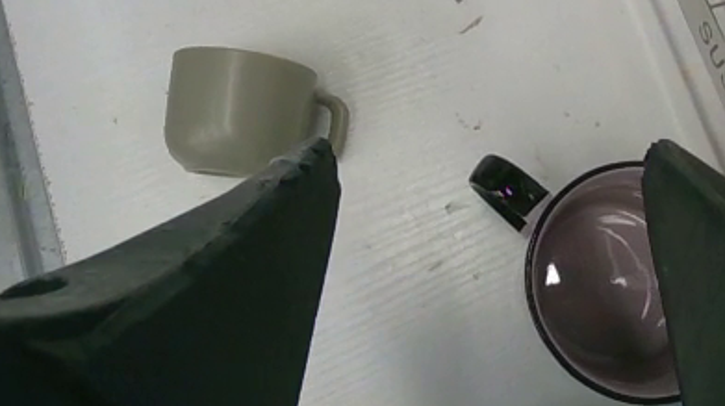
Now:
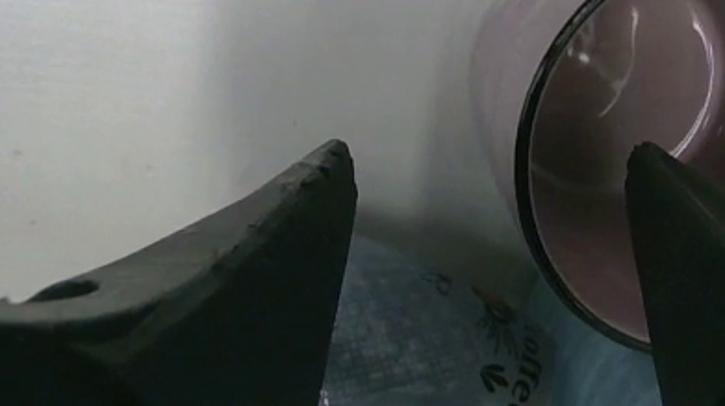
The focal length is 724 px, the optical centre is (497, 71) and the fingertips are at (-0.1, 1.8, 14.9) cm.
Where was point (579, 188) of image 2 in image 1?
[633, 356]
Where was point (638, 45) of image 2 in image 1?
[616, 250]
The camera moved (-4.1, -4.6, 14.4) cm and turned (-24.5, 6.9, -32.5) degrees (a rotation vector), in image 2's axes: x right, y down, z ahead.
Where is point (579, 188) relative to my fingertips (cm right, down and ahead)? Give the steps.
In image 1: (633, 356)
Lens distortion: small
With the camera's turn undone = (633, 356) rotated by (24.5, -6.9, 32.5) degrees = (463, 49)
Shift in y = 49 − 188 = -139 px
Pixels from centre = 49 − 71 = -22 px
Depth = (focal length × move down − pixels from centre × move ahead) ÷ shift = (724 × (-4.6) − (-22) × 14.4) ÷ (-139) = (-3330.4 − (-316.8)) ÷ (-139) = -3013.6 ÷ (-139) = 21.7 cm
Right of the camera = (x − centre x) × depth ÷ focal length = (579 − 497) × 21.7 ÷ 724 = 2.5 cm
Down from the camera = (y − centre y) × depth ÷ focal length = (188 − 71) × 21.7 ÷ 724 = 3.5 cm
From the fingertips = (right, down, depth) − fingertips = (2.5, 3.5, 21.7) − (-0.1, 1.8, 14.9) = (2.6, 1.7, 6.8) cm
If I closed now, would that point be between the fingertips? no
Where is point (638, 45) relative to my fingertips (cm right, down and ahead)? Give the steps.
In image 1: (616, 250)
Lens distortion: small
With the camera's turn undone = (616, 250) rotated by (24.5, -6.9, 32.5) degrees = (503, -38)
Shift in x = 503 − 638 = -135 px
Pixels from centre = 503 − 497 = 6 px
Depth = (focal length × move right − pixels from centre × move ahead) ÷ shift = (724 × (-4.1) − 6 × 14.4) ÷ (-135) = (-2968.4 − 86.4) ÷ (-135) = -3054.8 ÷ (-135) = 22.6 cm
Right of the camera = (x − centre x) × depth ÷ focal length = (638 − 497) × 22.6 ÷ 724 = 4.4 cm
Down from the camera = (y − centre y) × depth ÷ focal length = (45 − 71) × 22.6 ÷ 724 = -0.8 cm
From the fingertips = (right, down, depth) − fingertips = (4.4, -0.8, 22.6) − (-0.1, 1.8, 14.9) = (4.5, -2.6, 7.7) cm
If I closed now, would that point be between the fingertips? no
